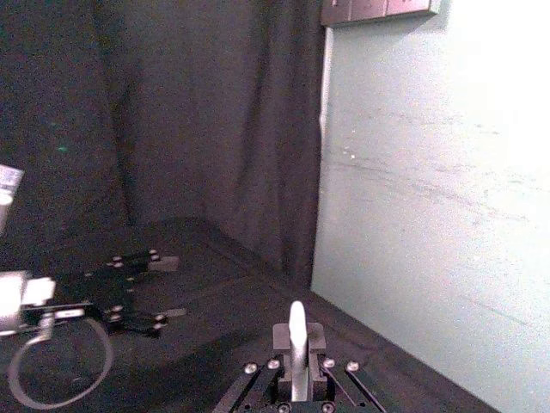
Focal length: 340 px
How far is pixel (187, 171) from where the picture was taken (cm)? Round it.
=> 84cm from the camera.
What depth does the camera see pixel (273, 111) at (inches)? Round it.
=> That's 33in.
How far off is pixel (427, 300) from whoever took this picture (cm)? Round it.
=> The depth is 75cm.
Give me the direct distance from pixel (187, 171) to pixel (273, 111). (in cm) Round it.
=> That's roughly 26cm.
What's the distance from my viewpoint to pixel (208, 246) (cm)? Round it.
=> 74cm.
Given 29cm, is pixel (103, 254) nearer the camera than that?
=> Nope
